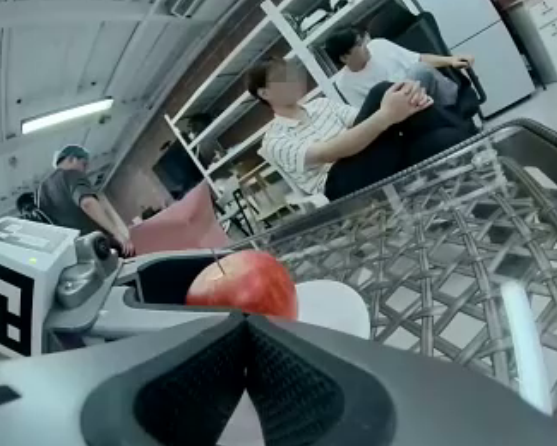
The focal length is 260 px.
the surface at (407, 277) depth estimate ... 0.2 meters.
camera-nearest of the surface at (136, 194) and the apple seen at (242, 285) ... The apple seen at (242, 285).
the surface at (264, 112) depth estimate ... 3.1 meters.
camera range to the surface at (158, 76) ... 3.3 meters.
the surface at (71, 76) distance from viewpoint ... 2.1 meters.
